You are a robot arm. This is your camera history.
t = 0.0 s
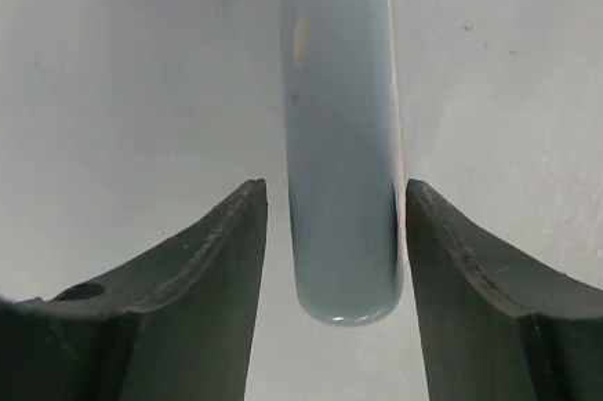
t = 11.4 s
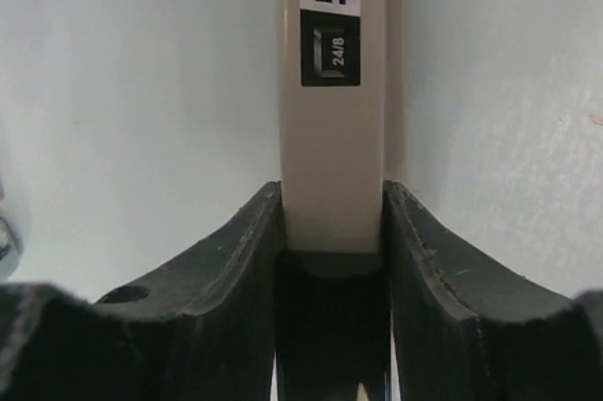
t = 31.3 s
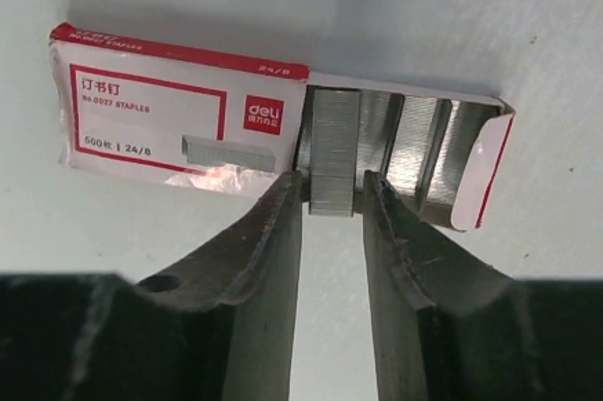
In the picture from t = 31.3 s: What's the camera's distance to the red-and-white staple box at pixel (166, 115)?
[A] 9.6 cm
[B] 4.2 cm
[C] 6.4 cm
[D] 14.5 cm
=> D
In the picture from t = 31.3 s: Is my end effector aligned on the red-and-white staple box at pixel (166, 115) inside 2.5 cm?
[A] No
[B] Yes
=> A
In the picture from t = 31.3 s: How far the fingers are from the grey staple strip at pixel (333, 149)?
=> 1.0 cm
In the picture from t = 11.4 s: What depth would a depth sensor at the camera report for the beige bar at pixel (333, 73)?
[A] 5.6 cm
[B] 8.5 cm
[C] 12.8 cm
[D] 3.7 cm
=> C
